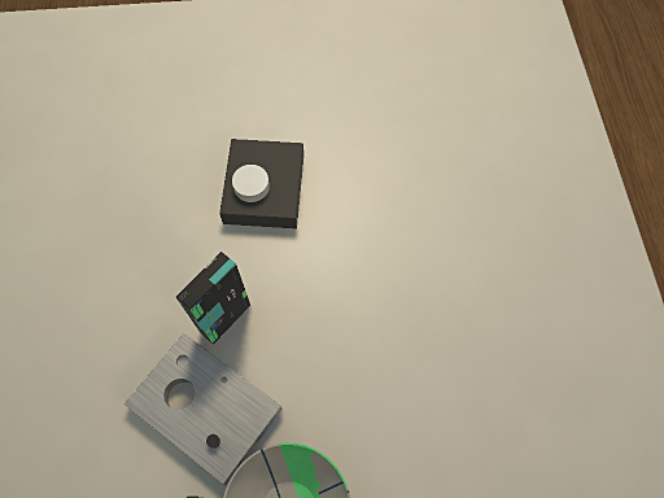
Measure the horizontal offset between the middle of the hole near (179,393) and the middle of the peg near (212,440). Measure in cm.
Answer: 5.1 cm
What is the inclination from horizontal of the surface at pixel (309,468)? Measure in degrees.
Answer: 50°
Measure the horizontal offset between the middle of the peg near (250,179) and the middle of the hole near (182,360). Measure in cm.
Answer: 17.8 cm
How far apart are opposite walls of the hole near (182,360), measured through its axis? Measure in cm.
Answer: 1.1 cm
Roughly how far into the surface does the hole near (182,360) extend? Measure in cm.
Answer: 0.5 cm
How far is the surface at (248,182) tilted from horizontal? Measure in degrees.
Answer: 0°
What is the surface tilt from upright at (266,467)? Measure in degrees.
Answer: 39°
